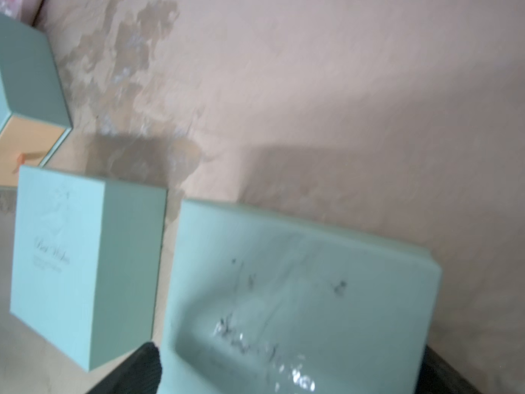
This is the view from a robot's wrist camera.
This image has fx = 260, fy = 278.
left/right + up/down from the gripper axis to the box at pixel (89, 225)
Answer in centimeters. Left: 9.9 cm and up: 2.7 cm.
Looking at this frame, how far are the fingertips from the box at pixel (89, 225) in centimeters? 11.5 cm.
